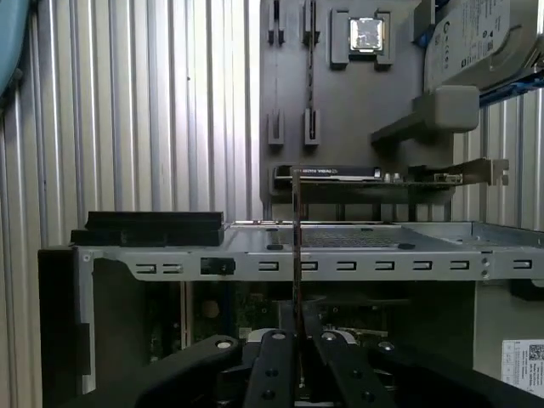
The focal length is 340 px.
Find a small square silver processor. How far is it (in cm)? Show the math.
Pixel: (365, 30)
Edge pixels: (366, 18), (366, 52)
Apparent span = 52 - 18 = 34 px
True span ≈ 3.3 cm
Depth = focal length * true span / apparent span = 340 * 3.3 / 34 = 33.0 cm
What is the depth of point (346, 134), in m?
0.35
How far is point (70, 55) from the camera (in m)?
0.34
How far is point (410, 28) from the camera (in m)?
0.34
